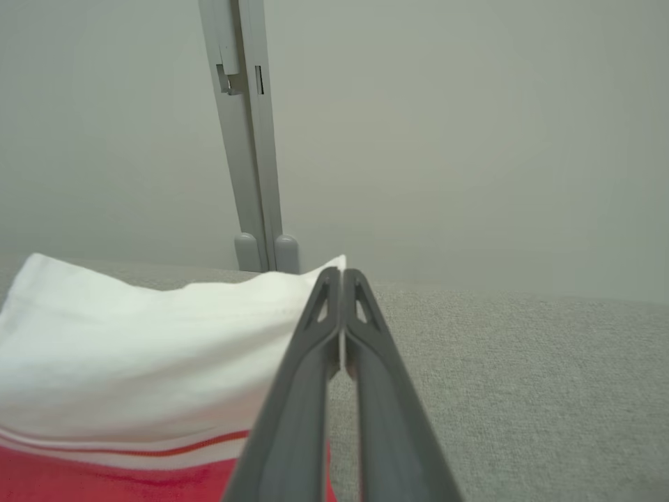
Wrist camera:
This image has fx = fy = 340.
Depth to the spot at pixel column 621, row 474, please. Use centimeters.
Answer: Roughly 17.1 centimeters
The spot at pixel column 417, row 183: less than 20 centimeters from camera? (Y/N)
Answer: N
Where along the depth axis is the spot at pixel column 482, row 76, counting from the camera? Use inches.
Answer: Roughly 17.2 inches
